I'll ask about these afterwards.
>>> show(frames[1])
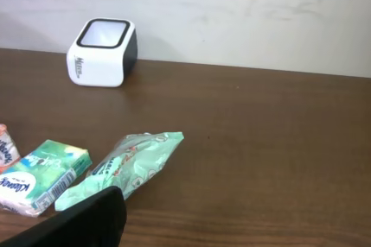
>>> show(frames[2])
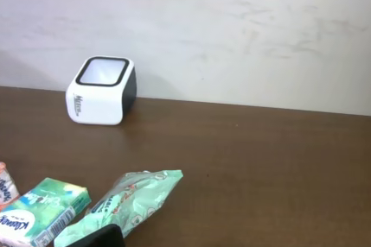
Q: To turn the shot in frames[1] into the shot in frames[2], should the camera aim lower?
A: no
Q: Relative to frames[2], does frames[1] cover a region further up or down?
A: down
